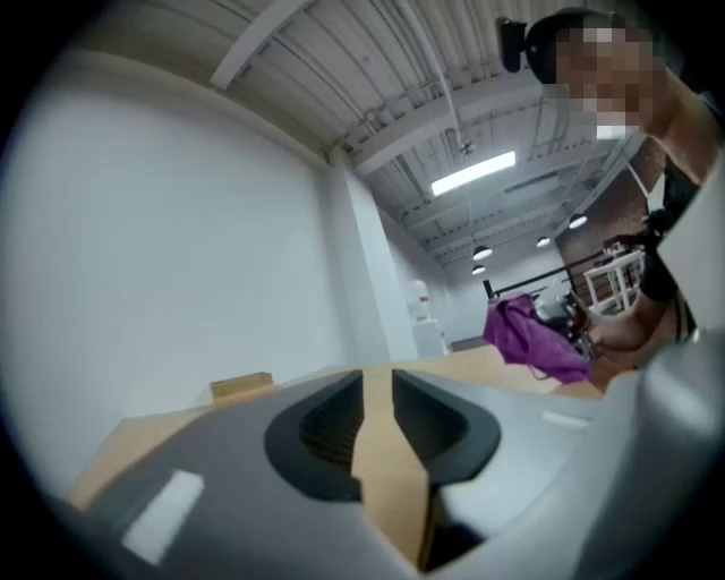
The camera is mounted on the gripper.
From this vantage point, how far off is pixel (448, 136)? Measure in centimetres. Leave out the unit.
156.1
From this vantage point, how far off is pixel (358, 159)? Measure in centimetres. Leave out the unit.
156.0
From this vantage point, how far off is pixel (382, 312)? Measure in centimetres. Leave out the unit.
114.1
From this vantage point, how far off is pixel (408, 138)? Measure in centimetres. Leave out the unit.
133.0
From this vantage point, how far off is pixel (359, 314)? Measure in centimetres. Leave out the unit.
118.5
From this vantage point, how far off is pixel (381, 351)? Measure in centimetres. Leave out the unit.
107.9
